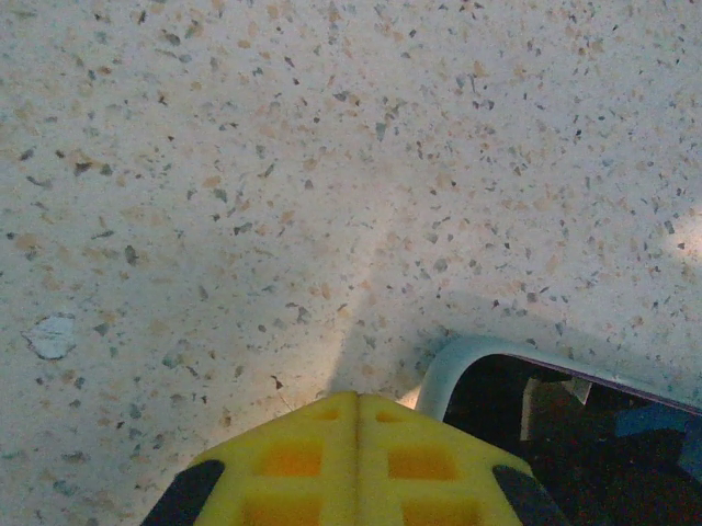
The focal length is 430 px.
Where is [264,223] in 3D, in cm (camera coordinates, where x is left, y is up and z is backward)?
(1.9, 0.8, -9.2)

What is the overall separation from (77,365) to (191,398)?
2.2cm

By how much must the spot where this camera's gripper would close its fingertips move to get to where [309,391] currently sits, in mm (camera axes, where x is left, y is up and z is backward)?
(10, 6, -1)

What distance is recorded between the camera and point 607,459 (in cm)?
11.8

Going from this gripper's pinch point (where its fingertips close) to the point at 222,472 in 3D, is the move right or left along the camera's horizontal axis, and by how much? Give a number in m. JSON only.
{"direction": "left", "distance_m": 0.020}

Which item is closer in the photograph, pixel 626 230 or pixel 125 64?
pixel 125 64

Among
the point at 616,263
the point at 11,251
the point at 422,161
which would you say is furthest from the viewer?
the point at 616,263

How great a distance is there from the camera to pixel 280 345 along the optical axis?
9.2 centimetres

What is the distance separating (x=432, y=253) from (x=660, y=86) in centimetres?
10.0

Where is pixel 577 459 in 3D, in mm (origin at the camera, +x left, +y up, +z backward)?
(-62, -54, -115)

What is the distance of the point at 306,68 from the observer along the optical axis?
0.096 meters

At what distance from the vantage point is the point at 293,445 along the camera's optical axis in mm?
70

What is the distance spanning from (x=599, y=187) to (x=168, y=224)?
11.7cm

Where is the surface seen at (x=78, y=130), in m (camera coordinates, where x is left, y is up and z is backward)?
(0.052, 0.025, -0.081)

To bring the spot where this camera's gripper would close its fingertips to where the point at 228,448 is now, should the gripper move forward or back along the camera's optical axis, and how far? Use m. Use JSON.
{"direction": "back", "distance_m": 0.026}

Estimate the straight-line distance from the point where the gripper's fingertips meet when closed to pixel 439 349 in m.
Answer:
0.027

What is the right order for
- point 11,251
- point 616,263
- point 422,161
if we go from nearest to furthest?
point 11,251 → point 422,161 → point 616,263

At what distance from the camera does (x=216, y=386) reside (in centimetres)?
8.7

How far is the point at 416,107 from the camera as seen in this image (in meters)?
0.105

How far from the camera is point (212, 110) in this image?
0.089m

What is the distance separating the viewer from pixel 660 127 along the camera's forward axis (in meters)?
0.134

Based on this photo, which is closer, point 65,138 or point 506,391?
point 65,138

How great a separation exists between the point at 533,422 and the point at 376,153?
80mm

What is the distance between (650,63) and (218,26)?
0.131 meters

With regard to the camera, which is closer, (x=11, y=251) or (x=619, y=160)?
(x=11, y=251)

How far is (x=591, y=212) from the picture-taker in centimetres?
12.3

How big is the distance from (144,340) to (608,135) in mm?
136
